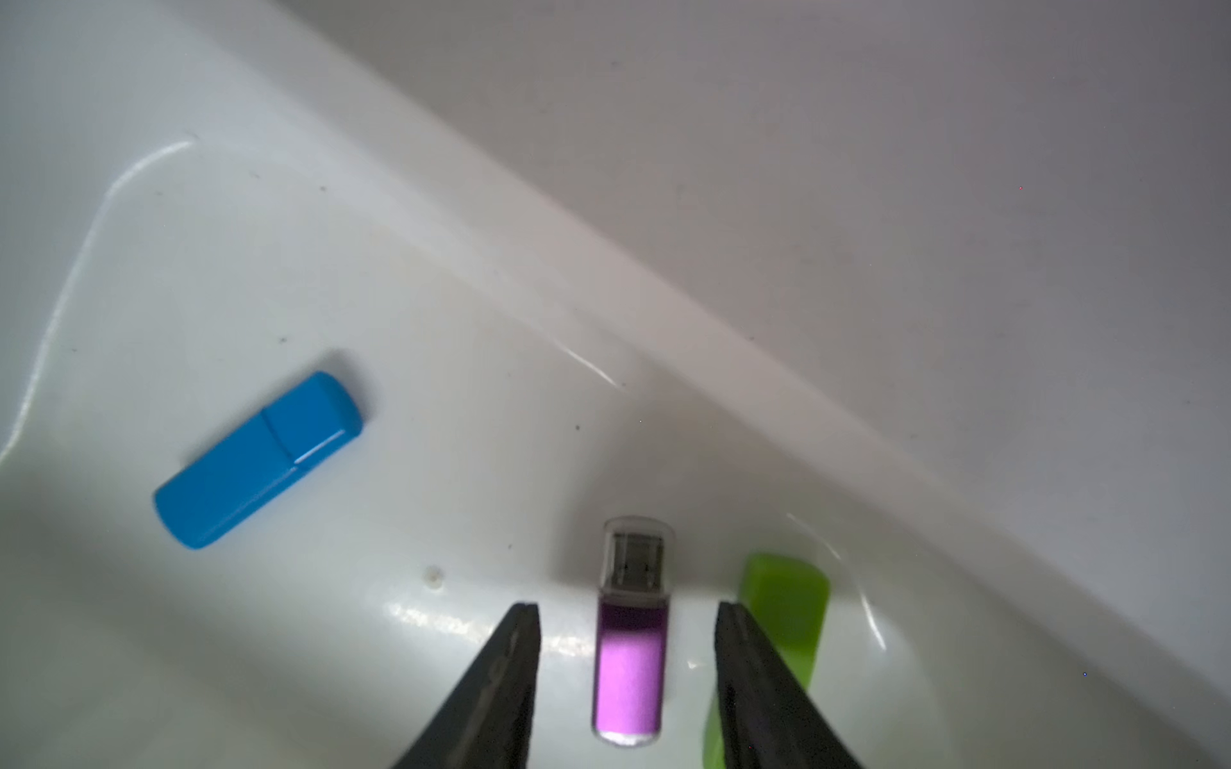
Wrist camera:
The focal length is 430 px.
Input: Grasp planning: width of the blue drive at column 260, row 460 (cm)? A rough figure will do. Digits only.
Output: 2
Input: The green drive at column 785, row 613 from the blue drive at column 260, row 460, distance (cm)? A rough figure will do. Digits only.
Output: 13
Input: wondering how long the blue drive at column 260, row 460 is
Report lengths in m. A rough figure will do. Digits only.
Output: 0.05
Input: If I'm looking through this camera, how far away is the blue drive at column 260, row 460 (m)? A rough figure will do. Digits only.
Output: 0.10
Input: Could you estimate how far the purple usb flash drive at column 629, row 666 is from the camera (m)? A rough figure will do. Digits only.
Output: 0.10
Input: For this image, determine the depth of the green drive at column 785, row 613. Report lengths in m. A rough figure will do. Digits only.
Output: 0.10
